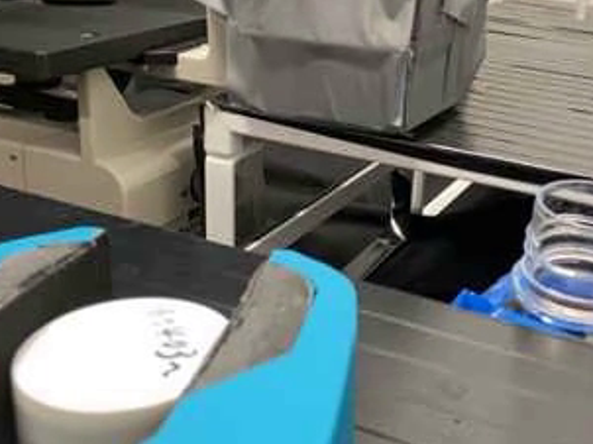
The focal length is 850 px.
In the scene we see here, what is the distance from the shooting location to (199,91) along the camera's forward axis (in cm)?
46.2

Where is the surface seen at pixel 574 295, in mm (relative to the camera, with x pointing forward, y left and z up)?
(231, -77, -21)

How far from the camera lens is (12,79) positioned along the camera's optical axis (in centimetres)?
51.5

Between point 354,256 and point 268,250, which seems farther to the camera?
point 354,256

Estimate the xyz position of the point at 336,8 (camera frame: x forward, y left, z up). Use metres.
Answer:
(0.353, -0.017, 0.088)

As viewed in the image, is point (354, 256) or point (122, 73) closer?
point (122, 73)

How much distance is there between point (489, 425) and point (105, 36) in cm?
29.3

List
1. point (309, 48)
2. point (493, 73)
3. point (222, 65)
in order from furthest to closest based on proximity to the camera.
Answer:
1. point (493, 73)
2. point (222, 65)
3. point (309, 48)

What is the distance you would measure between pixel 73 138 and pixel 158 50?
2.71 inches

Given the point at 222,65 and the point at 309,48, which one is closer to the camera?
the point at 309,48

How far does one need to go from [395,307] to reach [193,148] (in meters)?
0.237

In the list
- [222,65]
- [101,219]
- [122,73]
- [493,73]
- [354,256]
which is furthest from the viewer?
[354,256]

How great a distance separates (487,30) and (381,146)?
30.9 cm

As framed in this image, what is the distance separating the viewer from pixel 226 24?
15.11 inches

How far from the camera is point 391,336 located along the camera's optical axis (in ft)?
0.717

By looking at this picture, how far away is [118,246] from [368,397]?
10.6cm

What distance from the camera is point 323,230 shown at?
2.105 ft

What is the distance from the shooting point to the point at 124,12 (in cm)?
46.9

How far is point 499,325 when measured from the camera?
0.734ft

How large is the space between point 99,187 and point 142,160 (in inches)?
0.98

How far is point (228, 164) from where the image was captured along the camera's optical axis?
0.417m

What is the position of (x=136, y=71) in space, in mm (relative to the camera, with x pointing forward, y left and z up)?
(441, 78, 75)

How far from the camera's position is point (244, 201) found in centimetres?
44.2
